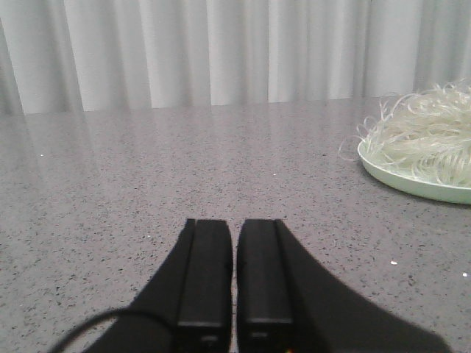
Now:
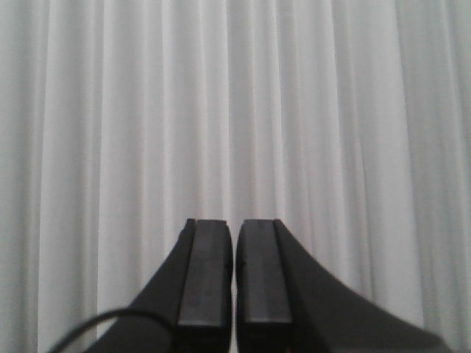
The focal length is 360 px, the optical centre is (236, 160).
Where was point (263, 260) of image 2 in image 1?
on the gripper
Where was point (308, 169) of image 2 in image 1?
out of view
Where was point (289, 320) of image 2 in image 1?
on the gripper
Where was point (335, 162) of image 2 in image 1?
out of view
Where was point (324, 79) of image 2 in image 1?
out of view
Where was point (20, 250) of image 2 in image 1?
out of view
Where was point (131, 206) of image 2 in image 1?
out of view
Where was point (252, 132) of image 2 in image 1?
out of view
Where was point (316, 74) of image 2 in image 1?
out of view
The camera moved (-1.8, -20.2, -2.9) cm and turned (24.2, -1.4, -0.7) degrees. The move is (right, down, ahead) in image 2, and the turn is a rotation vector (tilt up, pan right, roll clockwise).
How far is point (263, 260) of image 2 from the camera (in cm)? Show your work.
Match in image 1: it moves with the camera, so can't triangulate
Estimated depth ~ 9.6 cm
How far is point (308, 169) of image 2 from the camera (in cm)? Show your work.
Match in image 1: out of view, so can't triangulate
Estimated depth ~ 83.7 cm
